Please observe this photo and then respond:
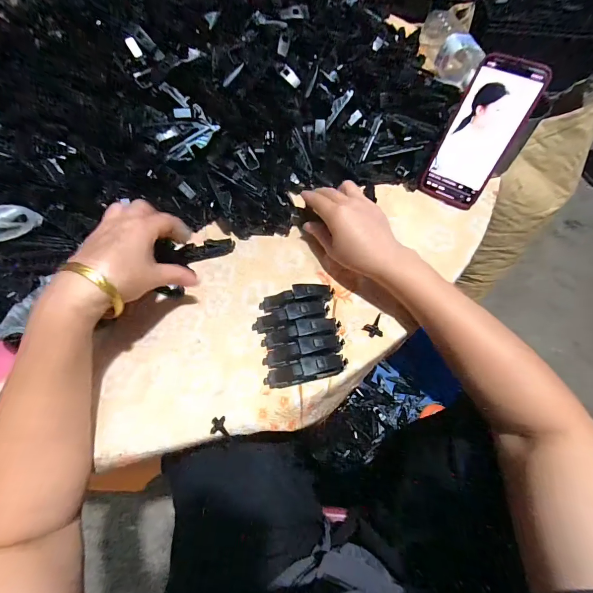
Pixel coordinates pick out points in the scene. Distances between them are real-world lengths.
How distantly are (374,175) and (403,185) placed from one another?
0.04m

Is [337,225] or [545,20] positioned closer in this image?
[337,225]

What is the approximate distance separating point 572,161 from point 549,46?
1.23m

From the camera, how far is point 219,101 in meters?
0.41

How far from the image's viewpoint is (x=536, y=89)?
1.155 feet

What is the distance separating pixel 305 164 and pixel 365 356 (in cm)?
26.8

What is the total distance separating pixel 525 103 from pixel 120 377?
524mm

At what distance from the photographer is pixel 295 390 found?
31.9 cm

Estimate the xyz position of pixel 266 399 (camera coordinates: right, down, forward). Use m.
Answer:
(-0.029, 0.100, 0.317)

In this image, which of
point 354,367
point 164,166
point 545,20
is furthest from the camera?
point 545,20

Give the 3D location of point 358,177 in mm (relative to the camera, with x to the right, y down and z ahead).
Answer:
(86, -164, 447)

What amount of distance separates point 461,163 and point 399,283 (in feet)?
0.68

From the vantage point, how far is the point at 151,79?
1.353 feet

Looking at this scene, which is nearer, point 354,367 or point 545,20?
point 354,367

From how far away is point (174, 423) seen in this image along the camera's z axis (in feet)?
1.00

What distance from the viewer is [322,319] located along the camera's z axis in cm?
34.2

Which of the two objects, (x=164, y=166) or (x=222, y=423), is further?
(x=164, y=166)

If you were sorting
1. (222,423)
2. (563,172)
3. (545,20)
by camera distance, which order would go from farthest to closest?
(545,20), (563,172), (222,423)

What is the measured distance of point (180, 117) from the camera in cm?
39.9

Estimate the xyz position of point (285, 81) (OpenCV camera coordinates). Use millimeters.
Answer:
(-15, -293, 440)

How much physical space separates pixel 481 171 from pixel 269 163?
0.880ft

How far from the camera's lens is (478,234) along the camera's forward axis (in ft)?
1.34

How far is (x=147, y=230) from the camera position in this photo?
0.29m
